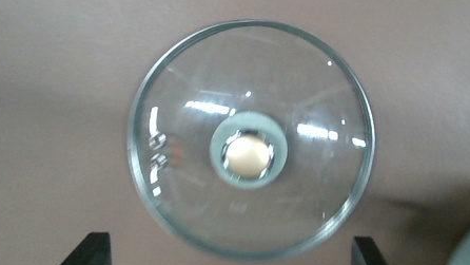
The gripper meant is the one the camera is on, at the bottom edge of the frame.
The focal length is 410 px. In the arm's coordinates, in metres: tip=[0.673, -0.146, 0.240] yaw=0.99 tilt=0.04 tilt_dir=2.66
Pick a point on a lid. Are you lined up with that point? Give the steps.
Lid: at (251, 138)
Where the gripper would land: (247, 161)
Error right in the image ≈ 0.003 m
Error up in the image ≈ 0.020 m
Image right, in the arm's axes = (cos(yaw), sin(yaw)) = (cos(0.99), sin(0.99)) = (0.549, 0.836)
Image up, in the arm's axes = (-sin(yaw), cos(yaw)) = (-0.836, 0.549)
Move = error right × image right + error up × image up = 0.003 × (0.549, 0.836) + 0.020 × (-0.836, 0.549) = (-0.015, 0.013) m
Goal = tip + move = (0.673, -0.146) + (-0.015, 0.013) = (0.658, -0.133) m
Length of the move = √((-0.015)² + 0.013²) = 0.01985 m
Lined up (within 0.02 m)? 0.01985 < 0.02, so yes
